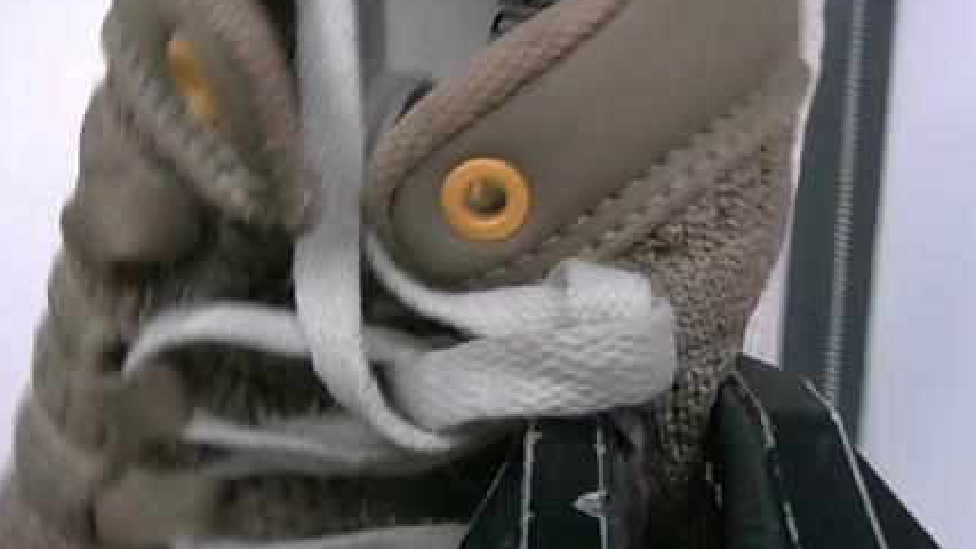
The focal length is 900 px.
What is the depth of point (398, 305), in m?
0.08
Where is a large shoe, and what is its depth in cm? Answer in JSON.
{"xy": [437, 136], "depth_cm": 7.5}
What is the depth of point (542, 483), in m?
0.07
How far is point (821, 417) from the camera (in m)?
0.08
